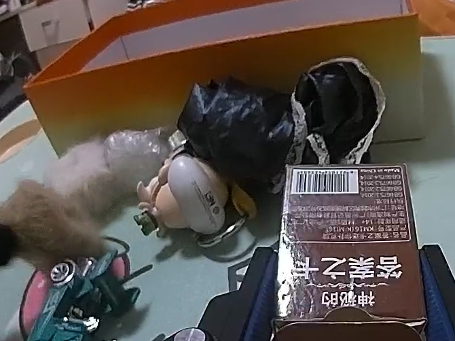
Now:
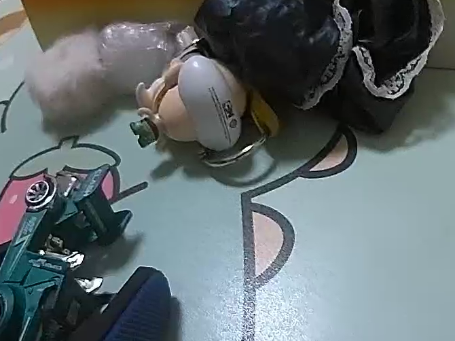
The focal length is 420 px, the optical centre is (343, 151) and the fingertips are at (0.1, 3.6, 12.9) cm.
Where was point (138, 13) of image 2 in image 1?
[134, 121]
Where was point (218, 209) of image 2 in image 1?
[211, 282]
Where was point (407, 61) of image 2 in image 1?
[357, 140]
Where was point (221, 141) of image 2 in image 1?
[208, 226]
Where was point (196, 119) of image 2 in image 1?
[185, 209]
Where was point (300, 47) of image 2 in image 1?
[262, 142]
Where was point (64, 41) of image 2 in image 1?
[75, 148]
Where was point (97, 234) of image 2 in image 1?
[111, 307]
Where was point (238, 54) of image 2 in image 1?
[212, 152]
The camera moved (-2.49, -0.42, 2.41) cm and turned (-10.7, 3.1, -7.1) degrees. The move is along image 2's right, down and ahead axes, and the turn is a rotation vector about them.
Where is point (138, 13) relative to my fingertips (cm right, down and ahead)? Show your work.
Match in image 1: (134, 121)
Lens distortion: too large to triangulate
Depth: about 17.4 cm
Right of the camera: about -9.7 cm
Down from the camera: about -6.5 cm
Offset = (right, down, depth) - fingertips = (-9.7, -6.5, 17.4) - (0.1, 3.6, 12.9) = (-9.8, -10.1, 4.5) cm
Would closing now pinch that exact spot? no
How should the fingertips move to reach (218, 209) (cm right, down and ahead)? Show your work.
Match in image 1: (211, 282)
Lens distortion: too large to triangulate
Depth: about 14.0 cm
Right of the camera = (x - centre x) * depth / focal length = (218 - 343) * 14.0 / 420 = -4.2 cm
Down from the camera = (y - centre y) * depth / focal length = (209 - 151) * 14.0 / 420 = 1.9 cm
Offset = (right, down, depth) - fingertips = (-4.2, 1.9, 14.0) - (0.1, 3.6, 12.9) = (-4.3, -1.7, 1.1) cm
Would closing now pinch that exact spot? maybe
